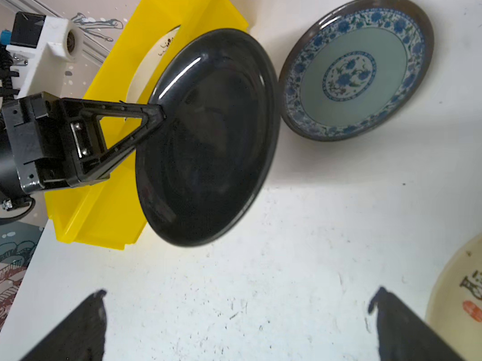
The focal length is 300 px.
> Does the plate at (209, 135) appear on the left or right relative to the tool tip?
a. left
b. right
a
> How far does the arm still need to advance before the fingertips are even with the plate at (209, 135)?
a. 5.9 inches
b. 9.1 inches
a
